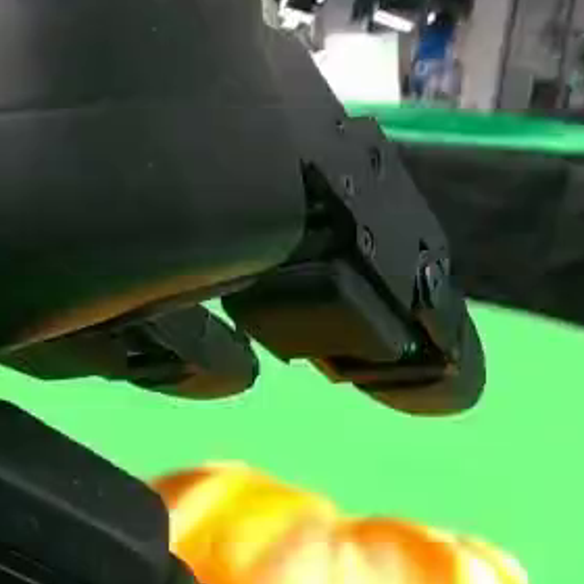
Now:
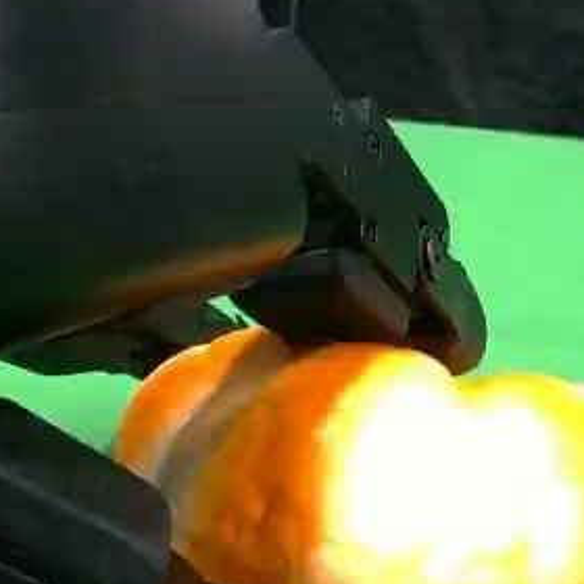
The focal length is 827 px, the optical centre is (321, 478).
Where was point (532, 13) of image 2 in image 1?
[431, 185]
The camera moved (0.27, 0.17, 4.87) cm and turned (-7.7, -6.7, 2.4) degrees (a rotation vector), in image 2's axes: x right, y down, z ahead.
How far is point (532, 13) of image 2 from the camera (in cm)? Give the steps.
Same point in image 1: (431, 185)
Lens distortion: too large to triangulate
Estimated depth ~ 79.7 cm
